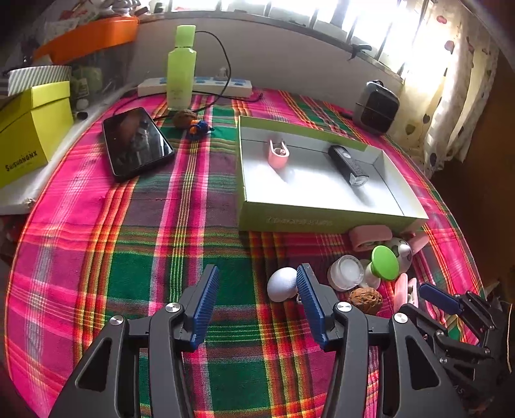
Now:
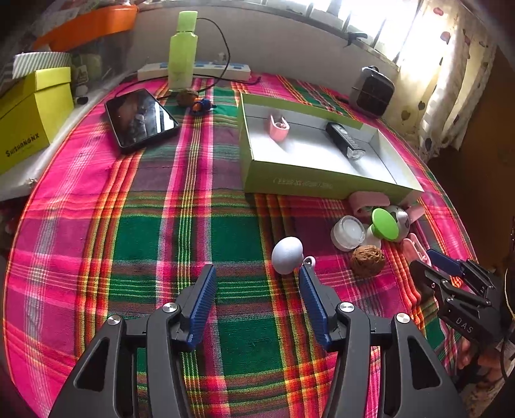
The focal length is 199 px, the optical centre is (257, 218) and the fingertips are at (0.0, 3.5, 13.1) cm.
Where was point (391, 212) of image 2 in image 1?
[392, 246]
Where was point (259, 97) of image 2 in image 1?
[258, 119]
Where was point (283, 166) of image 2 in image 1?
[278, 206]
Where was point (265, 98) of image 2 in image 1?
[264, 120]
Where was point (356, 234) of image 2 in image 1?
[353, 275]
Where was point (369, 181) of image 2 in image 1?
[370, 215]
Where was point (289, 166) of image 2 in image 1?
[284, 206]
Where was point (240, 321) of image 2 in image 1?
[230, 363]
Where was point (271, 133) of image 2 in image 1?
[270, 161]
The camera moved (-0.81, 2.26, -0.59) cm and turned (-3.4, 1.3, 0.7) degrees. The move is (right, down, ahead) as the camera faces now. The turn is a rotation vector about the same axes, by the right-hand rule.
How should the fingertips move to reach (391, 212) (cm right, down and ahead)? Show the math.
In image 1: (392, 246)
Lens distortion: too large to triangulate
Estimated depth: about 17.6 cm
Right of the camera: about 14.2 cm
Down from the camera: about -0.7 cm
From the fingertips = (right, down, depth) - fingertips = (14.2, -0.7, 17.6) - (0.0, 3.5, 13.1) = (14.2, -4.2, 4.5) cm
Would closing now pinch that exact spot? no
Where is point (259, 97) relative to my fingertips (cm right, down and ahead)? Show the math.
In image 1: (258, 119)
Lens distortion: too large to triangulate
Estimated depth: about 22.5 cm
Right of the camera: about 0.3 cm
Down from the camera: about -15.8 cm
From the fingertips = (right, down, depth) - fingertips = (0.3, -15.8, 22.5) - (0.0, 3.5, 13.1) = (0.3, -19.3, 9.4) cm
Would closing now pinch that exact spot? no
